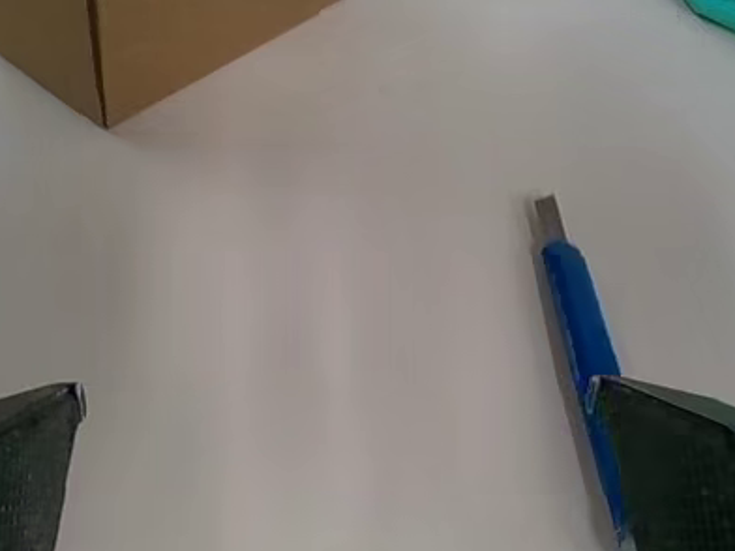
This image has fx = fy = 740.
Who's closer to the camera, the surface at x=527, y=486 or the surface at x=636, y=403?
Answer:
the surface at x=636, y=403
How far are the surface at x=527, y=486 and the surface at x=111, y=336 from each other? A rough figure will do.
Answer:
around 5 in
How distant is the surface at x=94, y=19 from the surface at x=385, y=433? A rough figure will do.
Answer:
around 6 in
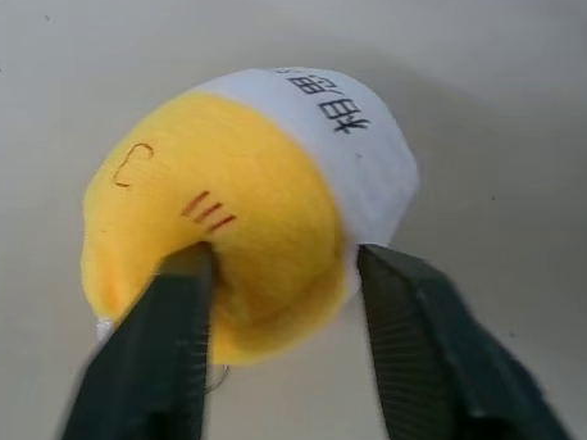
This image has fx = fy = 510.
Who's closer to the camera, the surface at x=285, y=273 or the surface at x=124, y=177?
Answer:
the surface at x=285, y=273
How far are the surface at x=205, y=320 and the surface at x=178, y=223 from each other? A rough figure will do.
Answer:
around 1 in
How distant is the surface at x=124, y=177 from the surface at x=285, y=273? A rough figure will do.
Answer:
around 2 in
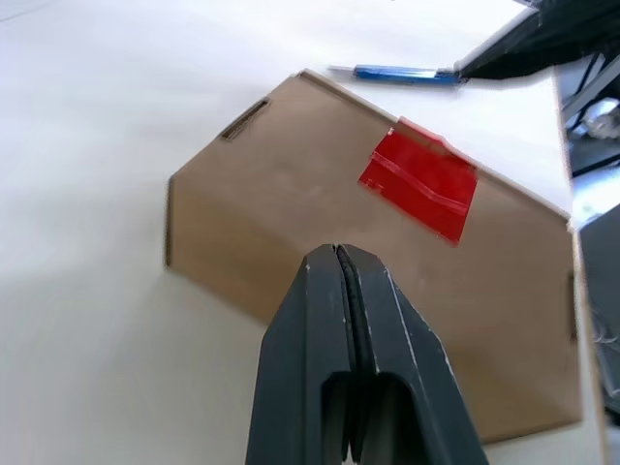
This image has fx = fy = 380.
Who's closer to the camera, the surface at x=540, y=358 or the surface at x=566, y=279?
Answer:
the surface at x=540, y=358
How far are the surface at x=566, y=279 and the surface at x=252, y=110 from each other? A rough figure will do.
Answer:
around 5 in
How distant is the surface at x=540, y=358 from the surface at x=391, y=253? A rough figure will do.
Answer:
around 2 in
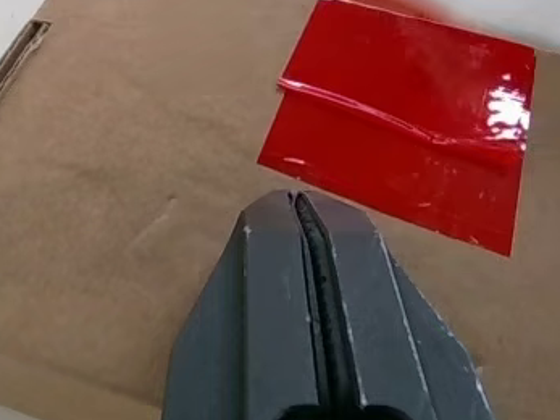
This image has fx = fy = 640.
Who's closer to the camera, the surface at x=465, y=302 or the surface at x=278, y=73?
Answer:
the surface at x=465, y=302
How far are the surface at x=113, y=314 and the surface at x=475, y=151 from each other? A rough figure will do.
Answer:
around 3 in
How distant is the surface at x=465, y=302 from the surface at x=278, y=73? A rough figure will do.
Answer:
around 2 in
